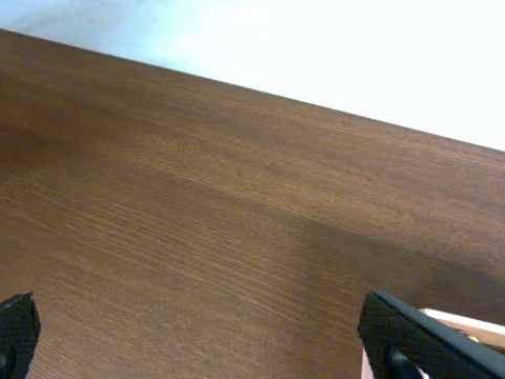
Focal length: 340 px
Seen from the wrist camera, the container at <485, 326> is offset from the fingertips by 7.1 in to the right.
